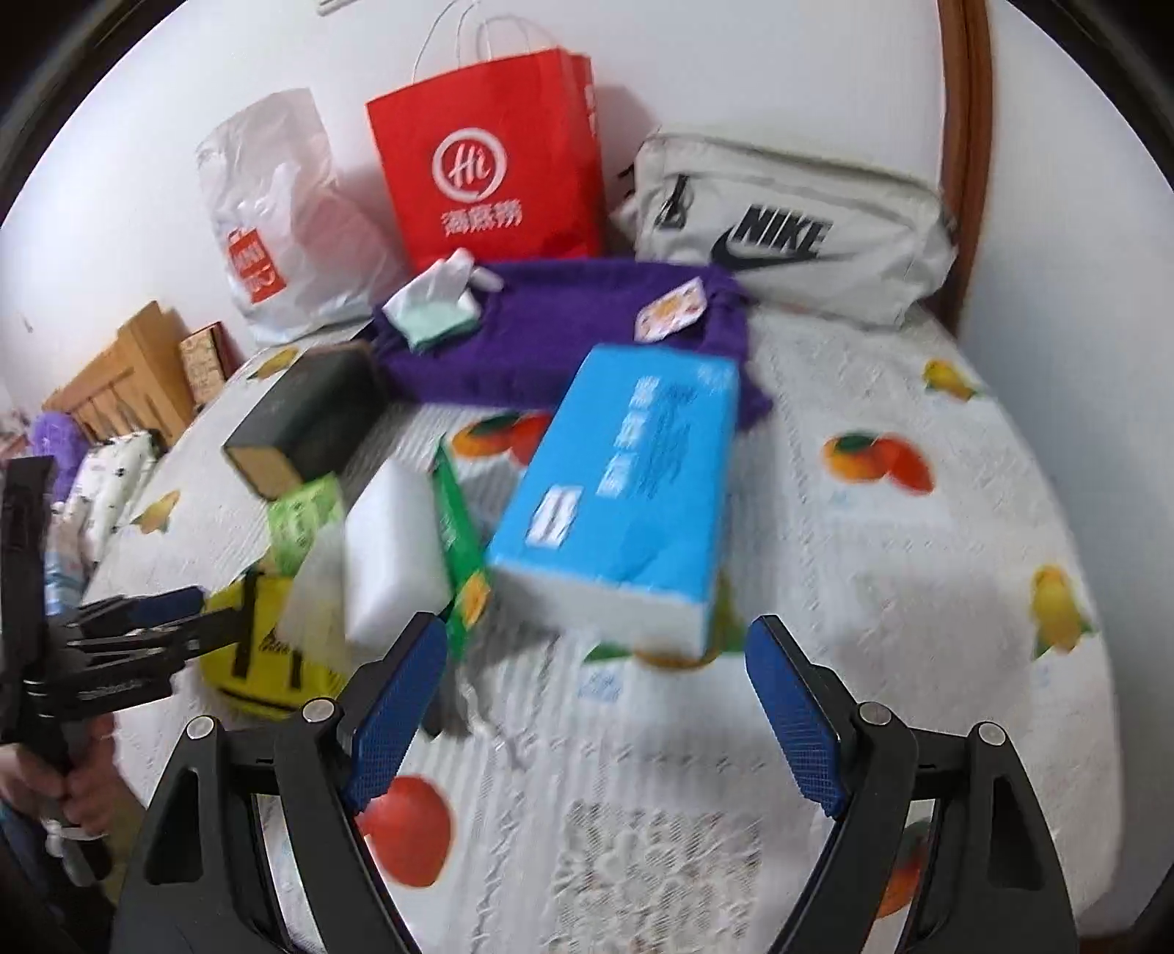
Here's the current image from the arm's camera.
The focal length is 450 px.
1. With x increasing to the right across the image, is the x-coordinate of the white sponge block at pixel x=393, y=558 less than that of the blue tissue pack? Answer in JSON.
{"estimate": "yes"}
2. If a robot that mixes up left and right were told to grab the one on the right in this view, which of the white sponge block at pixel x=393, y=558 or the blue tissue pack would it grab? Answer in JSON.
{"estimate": "the white sponge block"}
